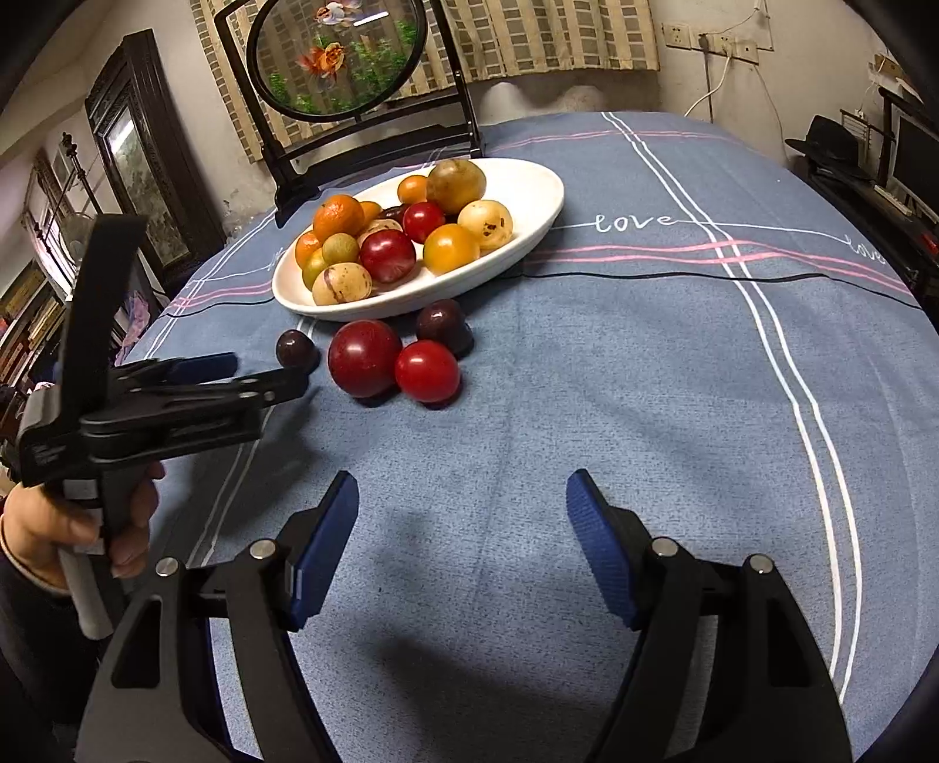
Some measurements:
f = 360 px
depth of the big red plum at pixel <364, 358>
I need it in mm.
172 mm
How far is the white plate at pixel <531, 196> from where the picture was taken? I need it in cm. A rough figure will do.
28 cm
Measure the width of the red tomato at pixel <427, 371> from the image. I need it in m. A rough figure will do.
0.03 m
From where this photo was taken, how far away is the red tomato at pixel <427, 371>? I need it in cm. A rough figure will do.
17 cm
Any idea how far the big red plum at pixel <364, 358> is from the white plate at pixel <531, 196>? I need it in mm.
209 mm
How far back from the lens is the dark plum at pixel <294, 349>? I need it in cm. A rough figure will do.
22 cm
